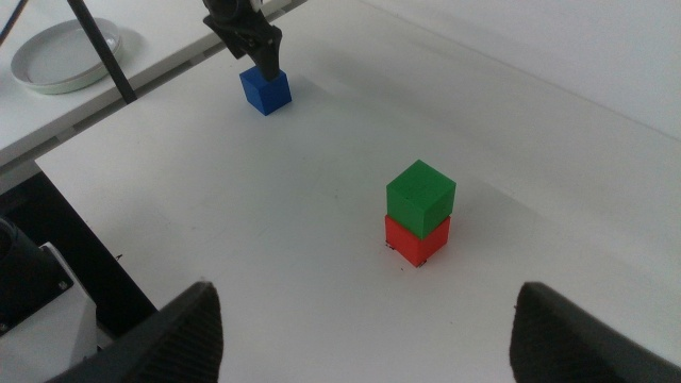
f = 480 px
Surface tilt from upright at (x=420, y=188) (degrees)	89
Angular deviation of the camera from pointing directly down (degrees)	38
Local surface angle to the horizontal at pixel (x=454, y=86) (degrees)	0
